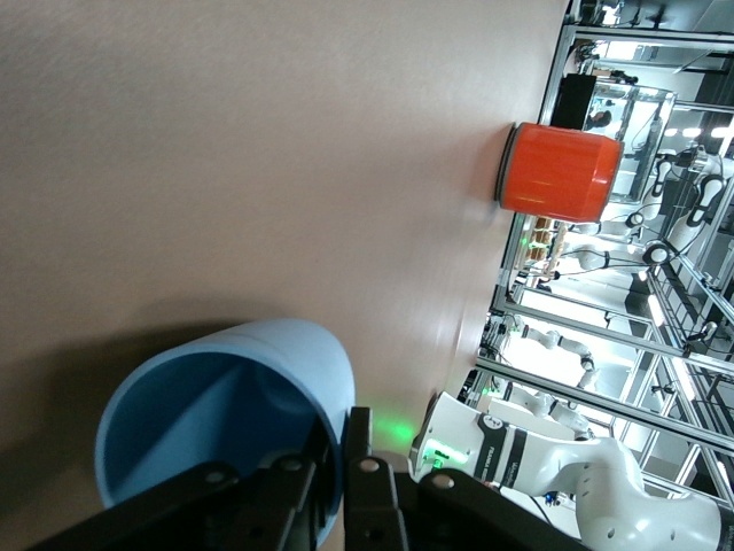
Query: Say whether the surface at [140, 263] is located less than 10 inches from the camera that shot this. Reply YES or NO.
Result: YES
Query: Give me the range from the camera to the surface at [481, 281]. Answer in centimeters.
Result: 109.7 centimeters
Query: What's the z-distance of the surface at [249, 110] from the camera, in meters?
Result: 0.185 meters
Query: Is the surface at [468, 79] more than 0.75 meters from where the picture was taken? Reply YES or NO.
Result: NO
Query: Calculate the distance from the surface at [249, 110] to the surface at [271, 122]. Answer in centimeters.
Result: 1.7 centimeters
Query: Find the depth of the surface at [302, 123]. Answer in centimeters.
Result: 22.3 centimeters
